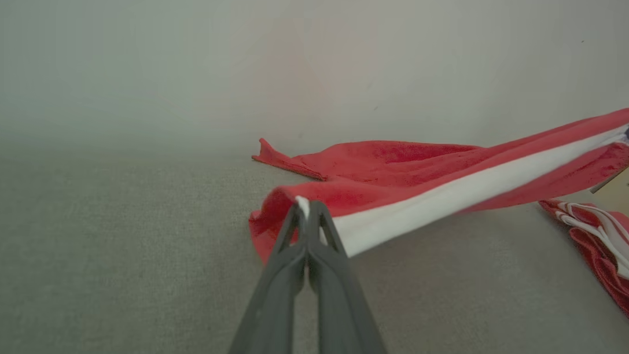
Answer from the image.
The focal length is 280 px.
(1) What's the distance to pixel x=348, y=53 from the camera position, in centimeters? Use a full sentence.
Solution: Along the camera's viewing axis, pixel x=348, y=53 is 37.2cm out.
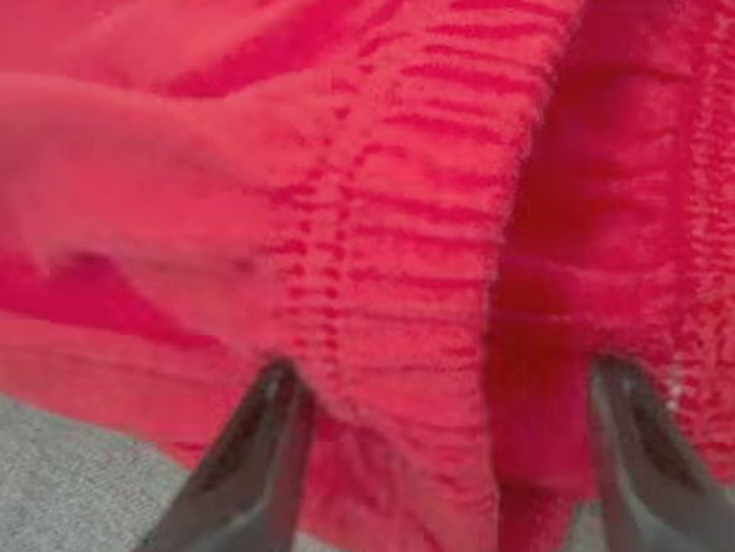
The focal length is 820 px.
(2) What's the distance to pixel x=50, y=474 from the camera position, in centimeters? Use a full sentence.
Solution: Along the camera's viewing axis, pixel x=50, y=474 is 14.6cm out.
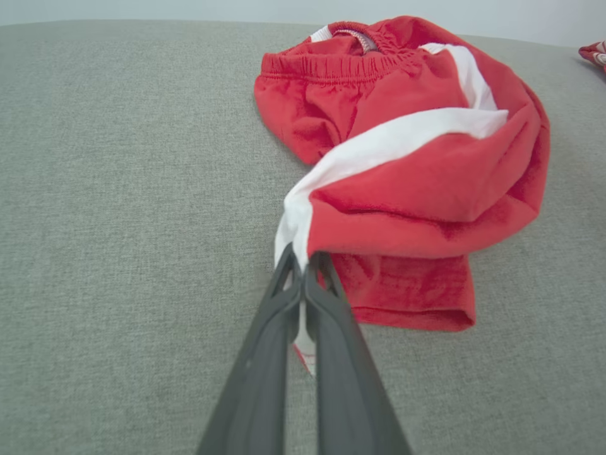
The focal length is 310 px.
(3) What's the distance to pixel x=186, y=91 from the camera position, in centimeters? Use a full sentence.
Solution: Along the camera's viewing axis, pixel x=186, y=91 is 22.4cm out.
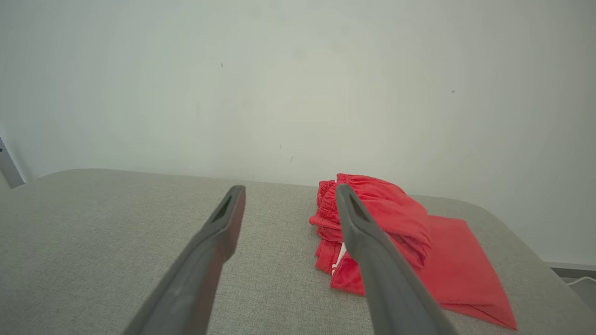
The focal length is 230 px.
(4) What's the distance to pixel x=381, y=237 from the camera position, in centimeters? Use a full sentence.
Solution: Along the camera's viewing axis, pixel x=381, y=237 is 7.1cm out.
